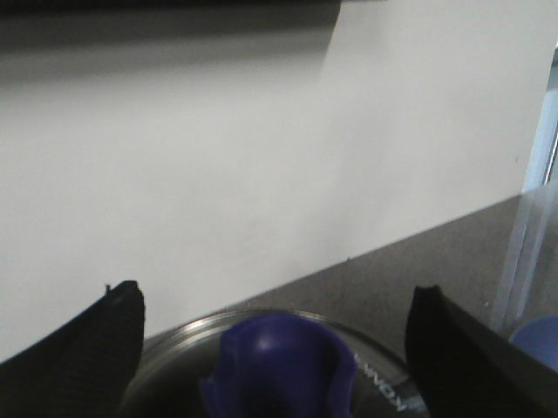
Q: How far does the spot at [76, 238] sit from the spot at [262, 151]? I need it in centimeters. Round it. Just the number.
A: 19
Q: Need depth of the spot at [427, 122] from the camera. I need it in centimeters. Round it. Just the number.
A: 54
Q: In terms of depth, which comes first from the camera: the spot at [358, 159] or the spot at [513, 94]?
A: spot at [358, 159]
